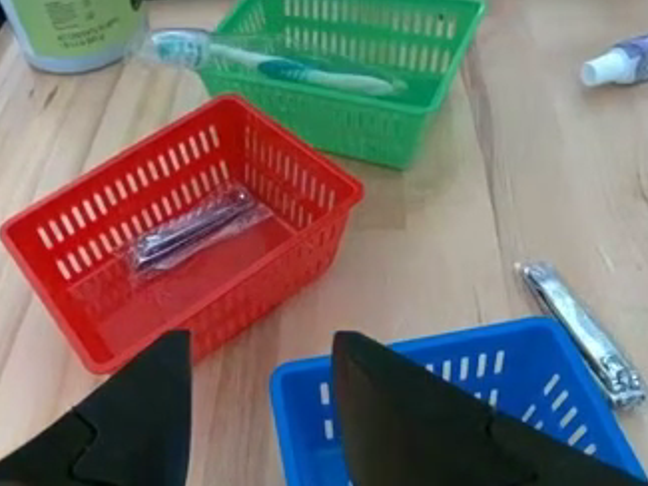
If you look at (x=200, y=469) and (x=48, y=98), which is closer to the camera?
(x=200, y=469)

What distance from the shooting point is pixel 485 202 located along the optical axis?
38.1 cm

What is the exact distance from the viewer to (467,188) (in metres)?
0.389

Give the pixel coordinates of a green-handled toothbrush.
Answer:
(274, 66)

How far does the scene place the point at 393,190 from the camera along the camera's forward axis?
390mm

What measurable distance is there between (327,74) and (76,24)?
0.639ft

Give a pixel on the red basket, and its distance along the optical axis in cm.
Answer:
(184, 257), 35.6 cm

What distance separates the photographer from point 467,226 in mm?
370

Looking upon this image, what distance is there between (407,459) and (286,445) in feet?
0.534

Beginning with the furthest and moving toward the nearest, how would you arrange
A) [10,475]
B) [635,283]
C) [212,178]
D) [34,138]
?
[34,138], [212,178], [635,283], [10,475]

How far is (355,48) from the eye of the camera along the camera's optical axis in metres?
0.456

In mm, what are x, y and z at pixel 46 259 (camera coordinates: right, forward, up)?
(-148, 327, -9)

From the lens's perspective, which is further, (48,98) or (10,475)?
(48,98)

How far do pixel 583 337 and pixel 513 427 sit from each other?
0.841 ft

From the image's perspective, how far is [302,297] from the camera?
341mm

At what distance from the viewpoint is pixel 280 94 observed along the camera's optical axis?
37.7 cm

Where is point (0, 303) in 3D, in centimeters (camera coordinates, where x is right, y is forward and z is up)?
(-18.3, 34.2, -3.5)

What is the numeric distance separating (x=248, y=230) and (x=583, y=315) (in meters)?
0.173

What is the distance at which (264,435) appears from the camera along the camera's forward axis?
293 millimetres
